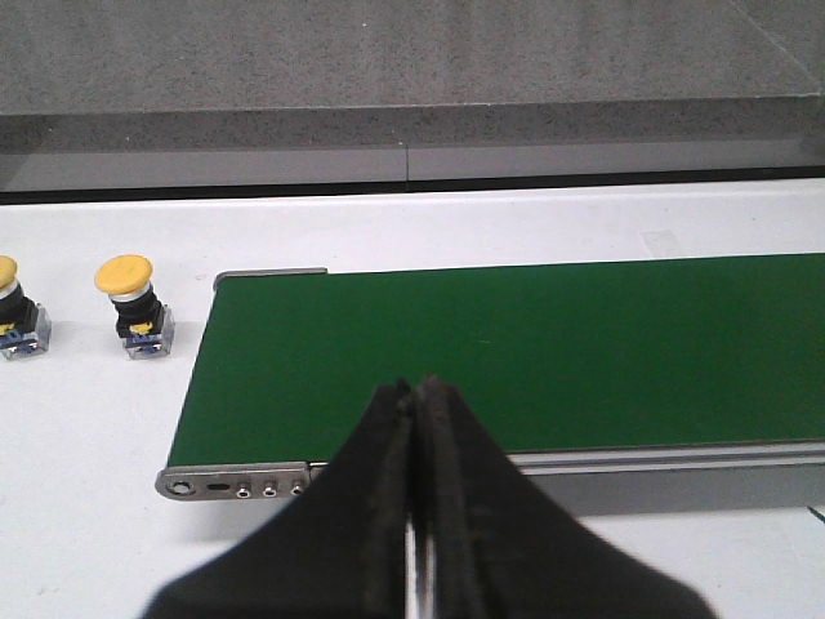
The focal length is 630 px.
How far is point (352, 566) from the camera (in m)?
0.064
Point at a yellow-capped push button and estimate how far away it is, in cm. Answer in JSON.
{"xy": [124, 274], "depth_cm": 44.4}
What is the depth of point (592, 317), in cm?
40.9
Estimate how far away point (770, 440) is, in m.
0.340
